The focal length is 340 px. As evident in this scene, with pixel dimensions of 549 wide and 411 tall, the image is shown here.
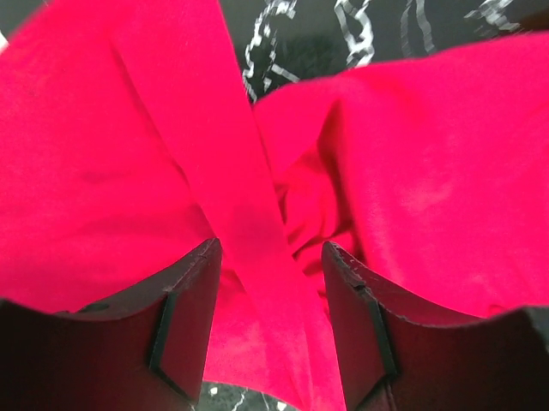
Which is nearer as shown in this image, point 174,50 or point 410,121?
point 174,50

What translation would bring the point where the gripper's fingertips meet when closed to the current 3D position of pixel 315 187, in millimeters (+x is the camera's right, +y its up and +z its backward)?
(25, 32, -46)

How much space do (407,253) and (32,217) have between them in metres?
0.217

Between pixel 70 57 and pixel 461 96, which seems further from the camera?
pixel 461 96

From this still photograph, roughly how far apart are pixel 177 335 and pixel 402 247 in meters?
0.161

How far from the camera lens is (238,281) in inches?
7.83

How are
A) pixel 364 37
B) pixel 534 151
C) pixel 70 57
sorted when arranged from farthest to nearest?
pixel 534 151 → pixel 364 37 → pixel 70 57

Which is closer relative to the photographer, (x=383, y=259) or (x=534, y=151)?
(x=383, y=259)

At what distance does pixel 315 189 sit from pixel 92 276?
0.443ft

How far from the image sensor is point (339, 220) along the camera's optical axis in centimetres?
20.2

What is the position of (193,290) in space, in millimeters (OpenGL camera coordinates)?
(-26, -26, -104)

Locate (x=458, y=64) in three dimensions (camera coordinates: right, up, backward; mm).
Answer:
(116, 92, -210)

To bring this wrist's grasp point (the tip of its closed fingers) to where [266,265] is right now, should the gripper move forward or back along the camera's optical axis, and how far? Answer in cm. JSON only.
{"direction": "forward", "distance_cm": 4.3}

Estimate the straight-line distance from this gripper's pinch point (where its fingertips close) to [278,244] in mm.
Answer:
43

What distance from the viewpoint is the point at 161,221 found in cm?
18.8

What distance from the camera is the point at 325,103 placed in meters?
0.180

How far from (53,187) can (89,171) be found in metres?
0.020

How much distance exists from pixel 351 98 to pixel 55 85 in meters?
0.154

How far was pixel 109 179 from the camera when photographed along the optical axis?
178mm

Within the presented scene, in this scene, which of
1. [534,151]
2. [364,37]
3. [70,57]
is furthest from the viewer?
[534,151]

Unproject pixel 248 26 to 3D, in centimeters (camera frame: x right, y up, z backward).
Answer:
(-1.5, 10.1, -18.5)

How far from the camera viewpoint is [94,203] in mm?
179

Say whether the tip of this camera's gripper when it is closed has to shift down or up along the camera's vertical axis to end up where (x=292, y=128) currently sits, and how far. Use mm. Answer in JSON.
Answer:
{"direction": "up", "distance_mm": 63}

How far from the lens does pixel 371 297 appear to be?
0.086m

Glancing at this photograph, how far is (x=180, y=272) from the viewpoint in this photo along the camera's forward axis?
0.103 meters

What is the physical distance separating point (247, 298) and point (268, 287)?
17mm

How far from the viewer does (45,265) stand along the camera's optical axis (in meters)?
0.179
